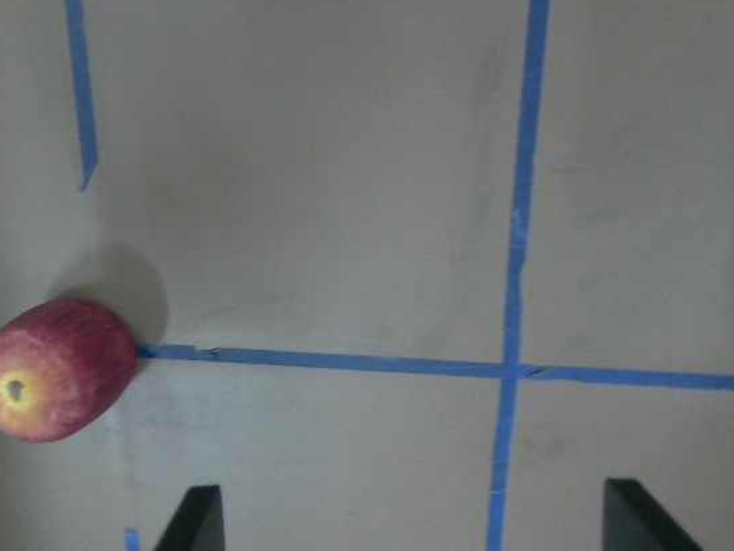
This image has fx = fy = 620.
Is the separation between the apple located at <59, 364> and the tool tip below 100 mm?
No

